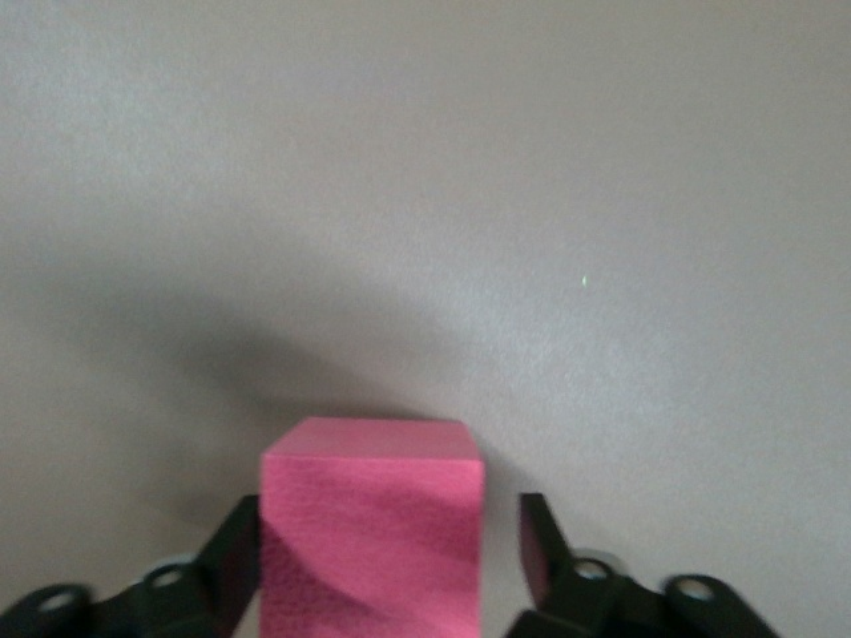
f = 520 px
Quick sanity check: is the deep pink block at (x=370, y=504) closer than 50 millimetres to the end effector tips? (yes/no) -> Yes
